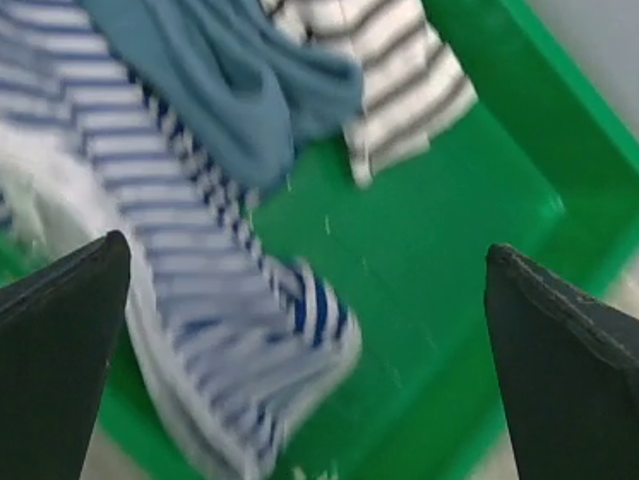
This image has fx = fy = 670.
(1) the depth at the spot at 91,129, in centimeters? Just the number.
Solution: 24.0
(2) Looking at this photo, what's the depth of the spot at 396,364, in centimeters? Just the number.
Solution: 33.0
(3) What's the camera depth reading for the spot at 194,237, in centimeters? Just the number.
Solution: 26.9
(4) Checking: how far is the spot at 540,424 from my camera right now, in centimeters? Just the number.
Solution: 11.4
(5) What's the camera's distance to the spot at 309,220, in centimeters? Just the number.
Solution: 31.7
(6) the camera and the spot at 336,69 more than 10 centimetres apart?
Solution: yep
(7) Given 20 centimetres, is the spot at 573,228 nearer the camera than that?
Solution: nope
